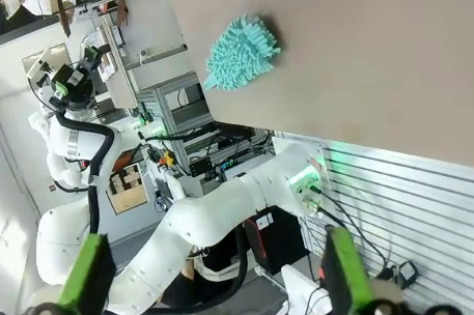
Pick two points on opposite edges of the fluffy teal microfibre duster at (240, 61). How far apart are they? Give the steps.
Actual span: about 10.6 cm
Opposite edges: (218, 39), (255, 76)
Span in the image = sqrt((255 - 218)^2 + (76 - 39)^2) = 52 px
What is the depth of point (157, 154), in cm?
233.9
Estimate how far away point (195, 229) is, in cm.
84.6
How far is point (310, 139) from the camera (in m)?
0.929
